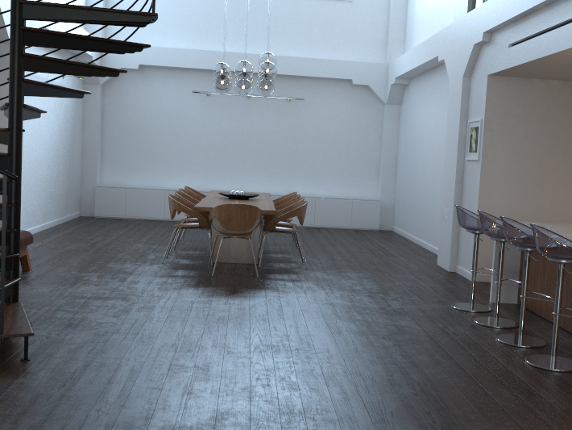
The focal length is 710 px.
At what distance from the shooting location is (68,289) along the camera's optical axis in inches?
277

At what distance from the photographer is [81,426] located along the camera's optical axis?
3.64 m

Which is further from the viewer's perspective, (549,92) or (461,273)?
(461,273)

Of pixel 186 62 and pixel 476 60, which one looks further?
pixel 186 62

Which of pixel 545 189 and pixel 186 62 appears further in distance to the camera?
pixel 186 62

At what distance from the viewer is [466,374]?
4.76 meters

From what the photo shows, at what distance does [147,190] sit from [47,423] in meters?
10.6

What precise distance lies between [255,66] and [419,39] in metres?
3.25

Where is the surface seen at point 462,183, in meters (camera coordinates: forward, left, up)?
(9.24, -2.31, 0.41)

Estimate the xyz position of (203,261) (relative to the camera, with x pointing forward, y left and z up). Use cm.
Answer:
(916, 105, -59)

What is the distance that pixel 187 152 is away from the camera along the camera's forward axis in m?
14.5

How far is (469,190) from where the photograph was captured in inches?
352

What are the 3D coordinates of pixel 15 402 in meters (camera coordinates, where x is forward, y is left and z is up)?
(3.94, 1.45, -1.01)

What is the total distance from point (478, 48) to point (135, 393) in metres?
6.42

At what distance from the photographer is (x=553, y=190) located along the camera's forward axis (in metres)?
8.60

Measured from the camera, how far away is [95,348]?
16.5 ft

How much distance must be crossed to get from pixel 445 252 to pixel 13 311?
593 centimetres

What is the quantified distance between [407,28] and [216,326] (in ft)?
32.4

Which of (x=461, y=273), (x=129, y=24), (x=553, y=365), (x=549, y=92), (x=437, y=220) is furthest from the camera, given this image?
(x=437, y=220)

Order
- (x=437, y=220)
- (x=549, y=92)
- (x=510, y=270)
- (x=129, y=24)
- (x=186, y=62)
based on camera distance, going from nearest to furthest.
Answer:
1. (x=129, y=24)
2. (x=510, y=270)
3. (x=549, y=92)
4. (x=437, y=220)
5. (x=186, y=62)

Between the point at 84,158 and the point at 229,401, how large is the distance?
1084 cm

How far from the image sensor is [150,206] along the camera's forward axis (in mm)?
14075

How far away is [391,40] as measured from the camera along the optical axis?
14.2 metres
